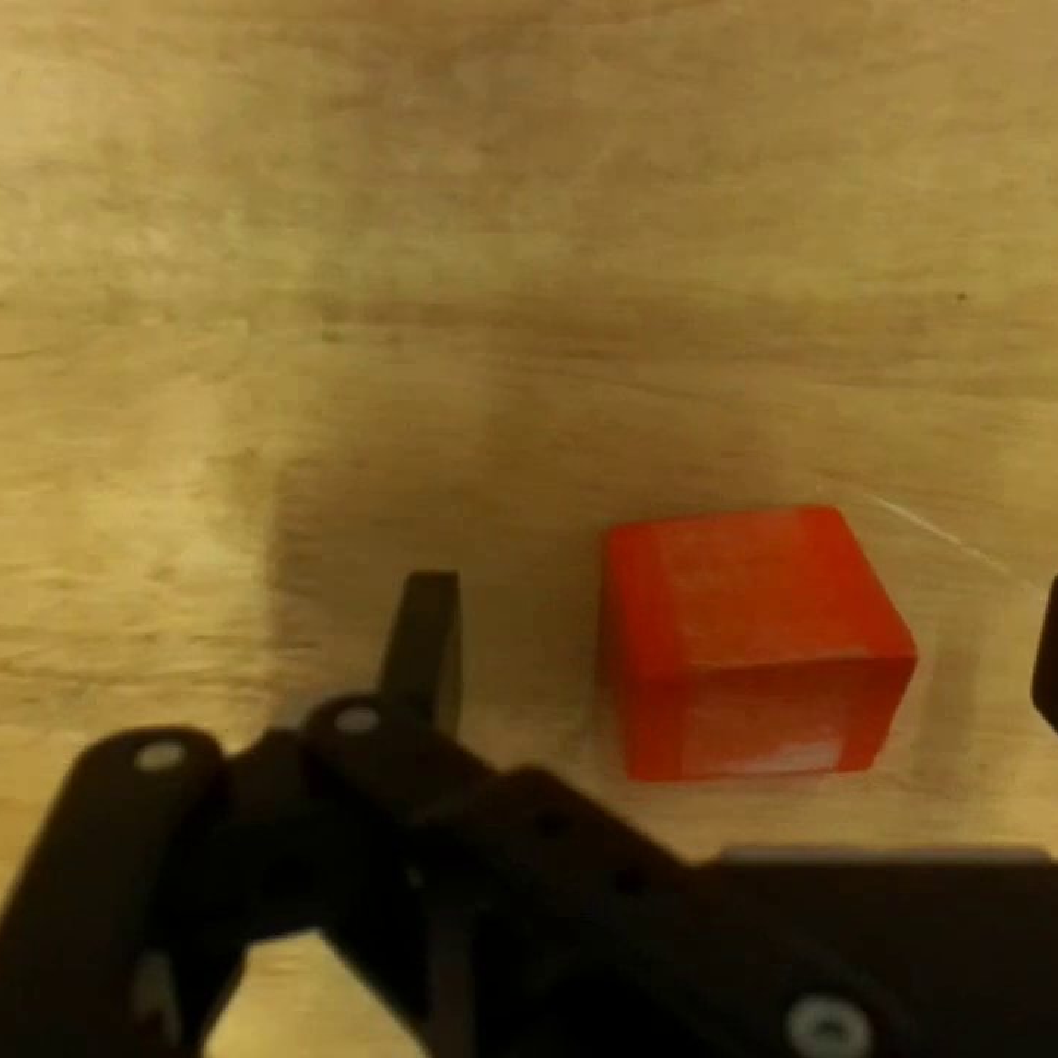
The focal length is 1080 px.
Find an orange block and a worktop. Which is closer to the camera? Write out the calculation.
Orange block: pixel (756, 644), depth ≈ 15.0 cm
Worktop: pixel (58, 382), depth ≈ 17.2 cm
Compare the depths: 15.0 < 17.2
Closer: orange block
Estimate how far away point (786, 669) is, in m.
0.148
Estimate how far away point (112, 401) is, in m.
0.173
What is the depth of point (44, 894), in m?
0.088
